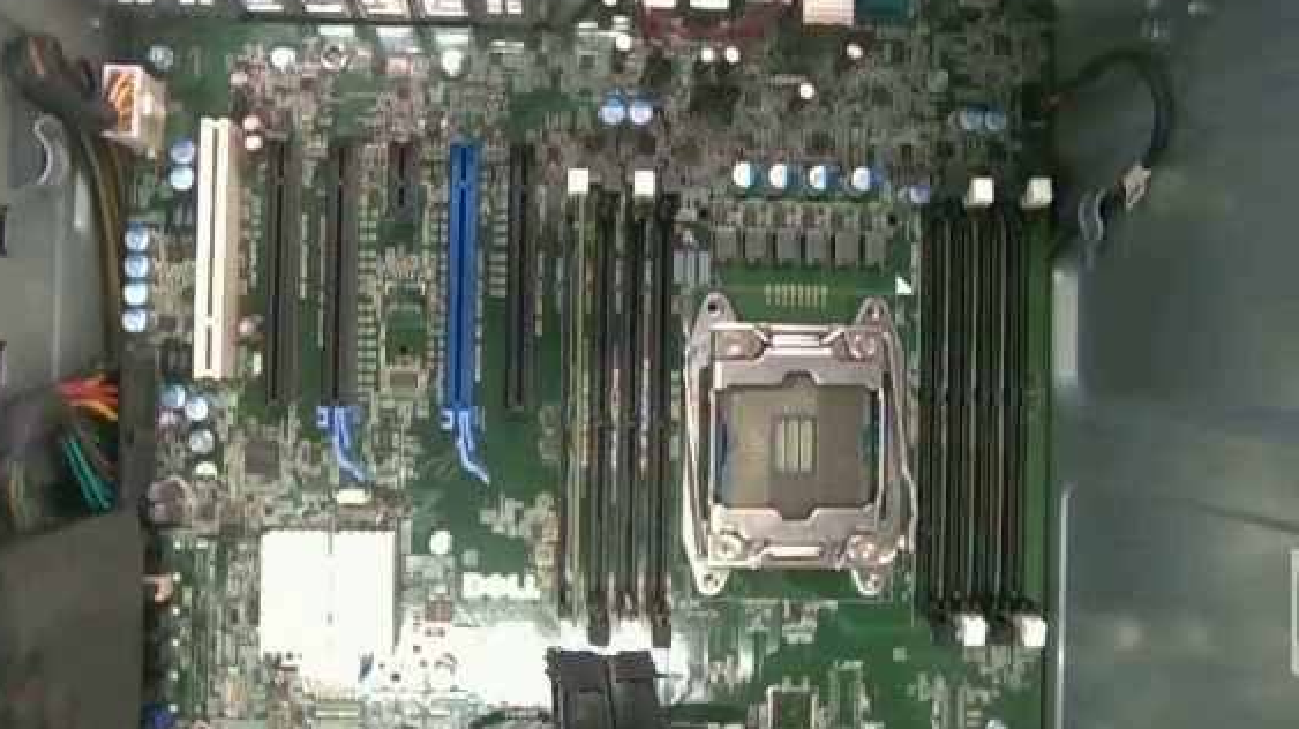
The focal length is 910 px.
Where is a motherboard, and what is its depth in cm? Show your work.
Position in the image: (584, 337)
Opposite edges: (162, 419), (1043, 395)
Size in pixels = √((1043 - 162)² + (419 - 395)²) = 881 px
Actual size ≈ 30.4 cm
Depth = focal length · actual size / size in pixels = 910 · 30.4 / 881 = 31.4 cm
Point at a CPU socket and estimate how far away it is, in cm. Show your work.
Position in the image: (794, 407)
Opposite edges: (797, 326), (797, 566)
Size in pixels = 566 - 326 = 240 px
Actual size ≈ 8.3 cm
Depth = focal length · actual size / size in pixels = 910 · 8.3 / 240 = 31.5 cm
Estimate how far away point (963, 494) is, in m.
0.32
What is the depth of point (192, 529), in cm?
31.1
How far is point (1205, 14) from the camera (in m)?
0.25
